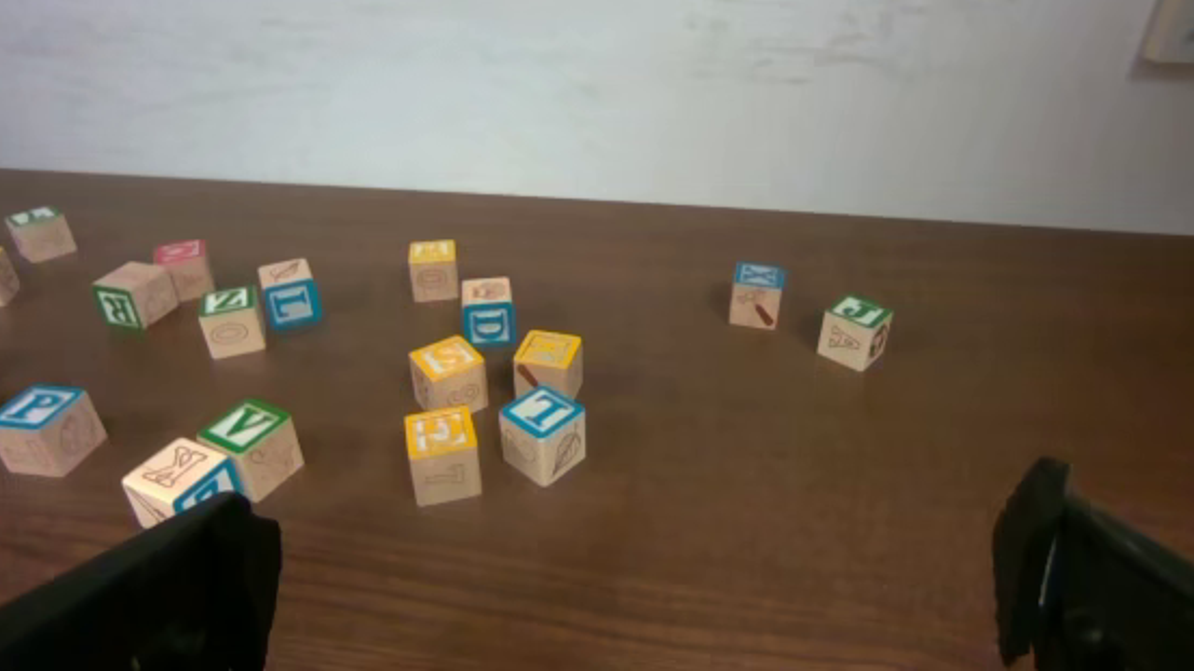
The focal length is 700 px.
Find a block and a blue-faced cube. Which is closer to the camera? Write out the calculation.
Block: pixel (42, 430), depth ~ 32.1 cm
Blue-faced cube: pixel (489, 311), depth ~ 42.1 cm
Comparison: 32.1 < 42.1
Closer: block
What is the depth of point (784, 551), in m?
0.302
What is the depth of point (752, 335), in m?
0.447
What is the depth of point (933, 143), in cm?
57.8
